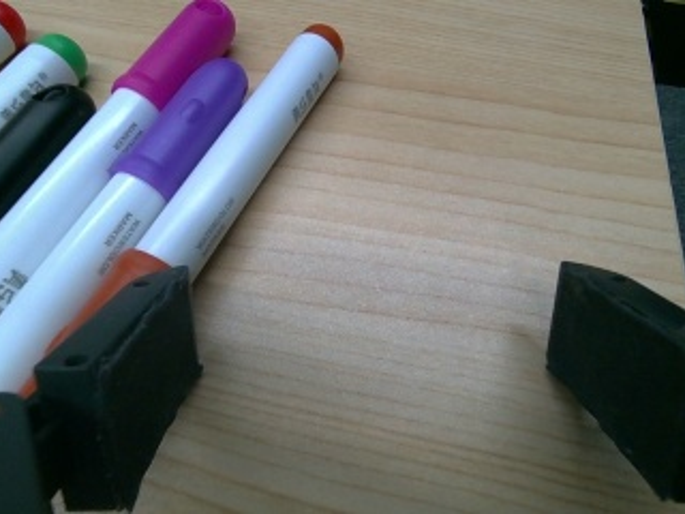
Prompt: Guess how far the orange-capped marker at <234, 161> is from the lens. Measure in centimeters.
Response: about 10.9 centimeters

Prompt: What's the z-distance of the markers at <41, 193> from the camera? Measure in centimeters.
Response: about 10.1 centimeters

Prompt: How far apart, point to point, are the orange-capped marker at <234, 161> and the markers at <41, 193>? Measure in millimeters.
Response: about 43 millimeters

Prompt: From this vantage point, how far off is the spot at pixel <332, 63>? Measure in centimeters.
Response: about 13.4 centimeters

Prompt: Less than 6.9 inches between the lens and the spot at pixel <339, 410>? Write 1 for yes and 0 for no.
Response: 1

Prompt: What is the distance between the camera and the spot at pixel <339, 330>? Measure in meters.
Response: about 0.107 meters

